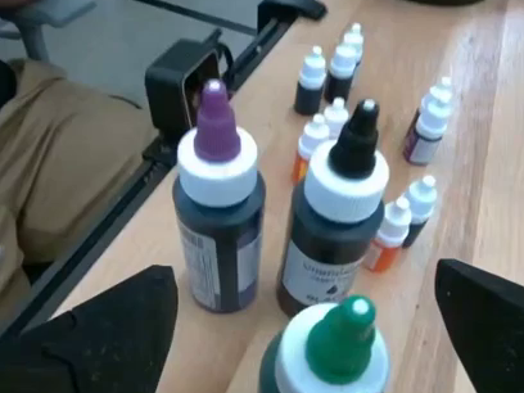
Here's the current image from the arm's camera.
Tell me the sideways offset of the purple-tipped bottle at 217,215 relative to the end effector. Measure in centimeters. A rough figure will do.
left by 3cm
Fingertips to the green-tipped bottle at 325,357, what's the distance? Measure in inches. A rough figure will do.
1in
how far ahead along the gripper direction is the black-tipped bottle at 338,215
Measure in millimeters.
36mm
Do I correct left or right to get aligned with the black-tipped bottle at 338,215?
right
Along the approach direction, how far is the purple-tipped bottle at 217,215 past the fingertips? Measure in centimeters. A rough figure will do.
4cm
